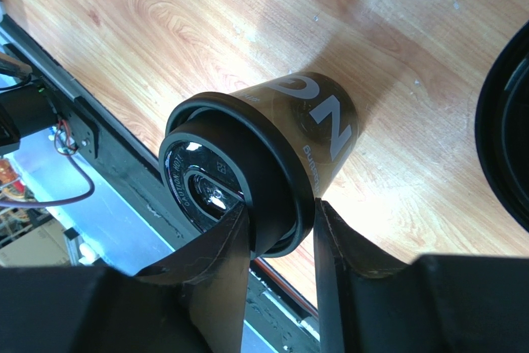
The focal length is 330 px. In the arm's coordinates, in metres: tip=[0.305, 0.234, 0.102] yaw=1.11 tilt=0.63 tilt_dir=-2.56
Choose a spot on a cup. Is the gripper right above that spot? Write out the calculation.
Cup: at (307, 132)
Going straight down, the gripper lands at: (279, 207)
Error right in the picture ~ 0.001 m
Error up in the picture ~ 0.028 m
Picture right, in the arm's axes = (cos(yaw), sin(yaw)) = (cos(1.11), sin(1.11)) = (0.445, 0.896)
Picture up, in the arm's axes = (-sin(yaw), cos(yaw)) = (-0.896, 0.445)
Move = error right * picture right + error up * picture up = 0.001 * (0.445, 0.896) + 0.028 * (-0.896, 0.445) = (-0.025, 0.013) m
Goal = tip + move = (0.305, 0.234) + (-0.025, 0.013) = (0.280, 0.247) m
Length of the move = sqrt((-0.025)**2 + 0.013**2) = 0.028 m
Lined up (within 0.02 m)? 0.028 >= 0.02, so no
